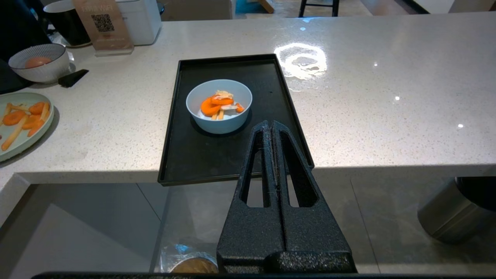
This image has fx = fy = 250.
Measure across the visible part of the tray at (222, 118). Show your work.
Real size ≈ 25.2 cm
Endpoints: (167, 123), (296, 113)
Size in the image = √((296 − 167)² + (123 − 113)²) = 129 px
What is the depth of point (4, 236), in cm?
42.5
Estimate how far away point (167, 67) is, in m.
0.642
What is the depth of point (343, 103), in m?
0.542
